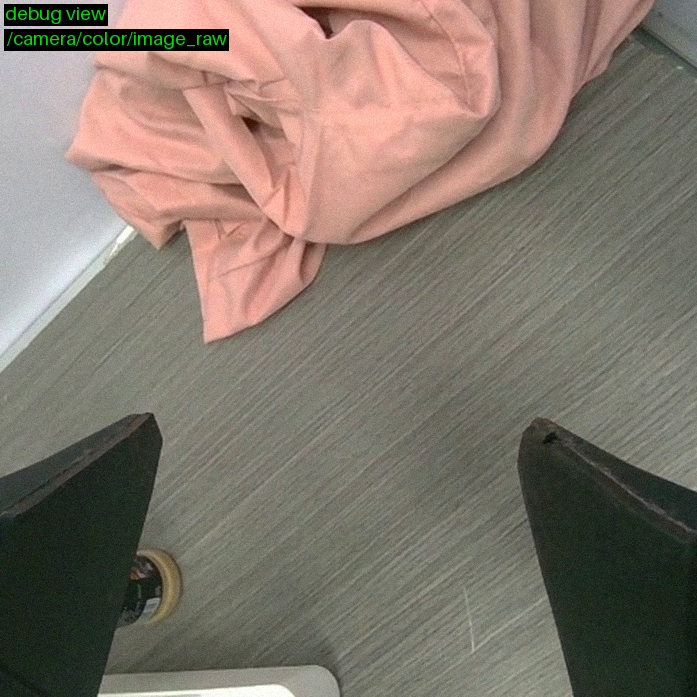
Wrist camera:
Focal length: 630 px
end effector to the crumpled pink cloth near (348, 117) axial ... 7 inches
